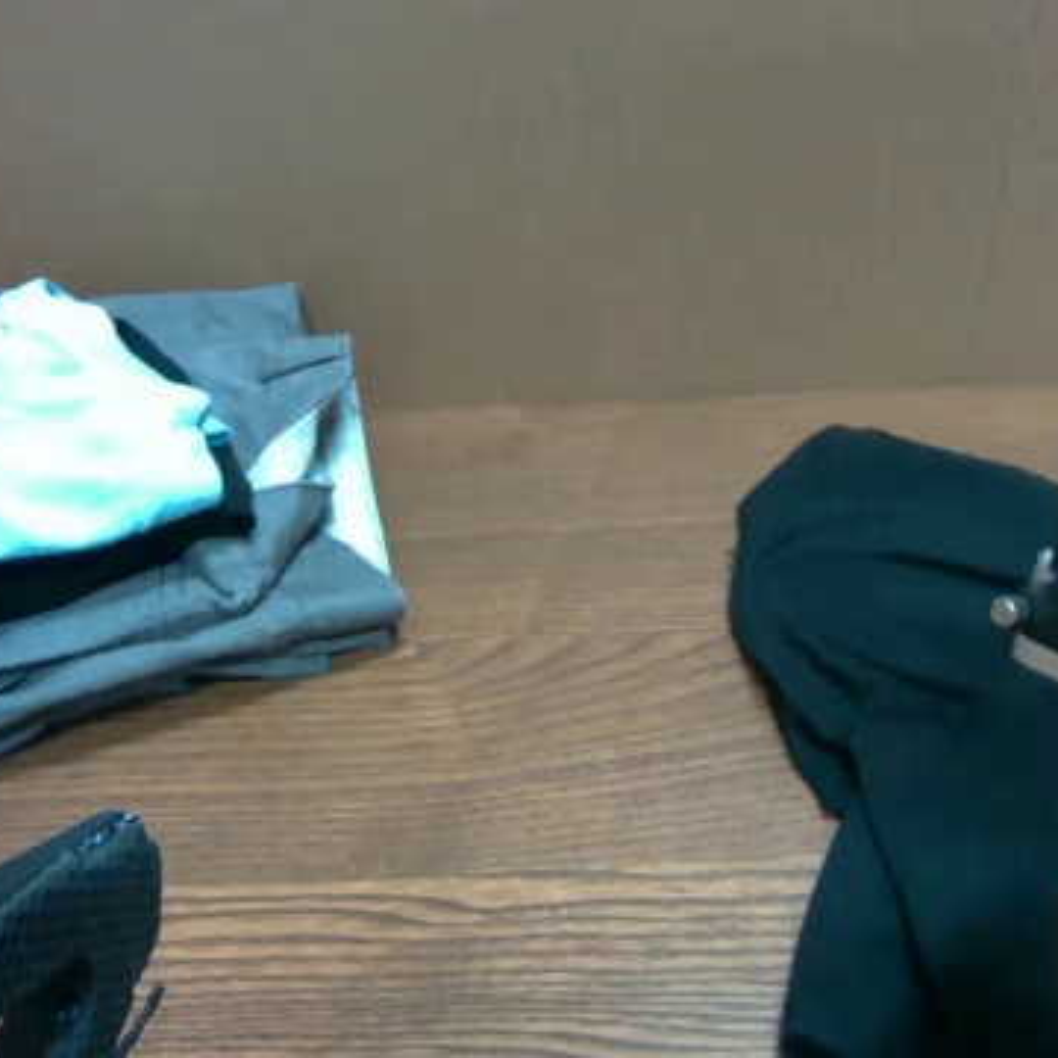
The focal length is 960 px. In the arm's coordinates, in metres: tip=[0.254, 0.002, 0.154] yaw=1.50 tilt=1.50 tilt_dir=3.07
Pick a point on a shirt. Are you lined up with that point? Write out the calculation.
Shirt: at (924, 839)
Where the gripper would land if it went straight down: below the picture
Offset right in the picture ≈ 0.091 m
Offset up in the picture ≈ 0.143 m
Picture right, in the arm's axes = (cos(yaw), sin(yaw)) = (cos(1.50), sin(1.50)) = (0.071, 0.997)
Picture up, in the arm's axes = (-sin(yaw), cos(yaw)) = (-0.997, 0.071)
Move = offset right × picture right + offset up × picture up = 0.091 × (0.071, 0.997) + 0.143 × (-0.997, 0.071) = (-0.136, 0.101) m
Target = tip + move = (0.254, 0.002) + (-0.136, 0.101) = (0.118, 0.103) m
Length of the move = √((-0.136)² + 0.101²) = 0.169 m
Lined up (within 0.02 m)? 0.169 ≥ 0.02, so no
